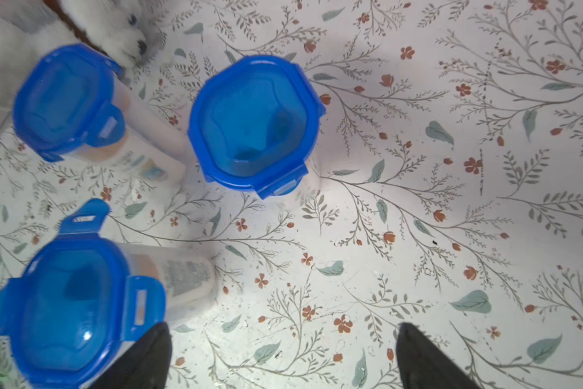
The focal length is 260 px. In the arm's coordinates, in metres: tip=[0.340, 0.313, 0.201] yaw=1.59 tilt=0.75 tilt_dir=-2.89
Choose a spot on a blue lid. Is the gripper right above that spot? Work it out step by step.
Blue lid: at (66, 313)
Where the gripper would land: (322, 292)
Gap right in the image ≈ -0.147 m
Gap up in the image ≈ -0.004 m
Image right, in the arm's axes = (cos(yaw), sin(yaw)) = (cos(1.59), sin(1.59)) = (-0.019, 1.000)
Image up, in the arm's axes = (-sin(yaw), cos(yaw)) = (-1.000, -0.019)
Move = gap right · image right + gap up · image up = -0.147 · (-0.019, 1.000) + (-0.004) · (-1.000, -0.019) = (0.007, -0.147) m
Goal = tip + move = (0.340, 0.313) + (0.007, -0.147) = (0.347, 0.166) m
Length of the move = √(0.007² + (-0.147)²) = 0.147 m
Lined up (within 0.02 m)? 0.147 ≥ 0.02, so no
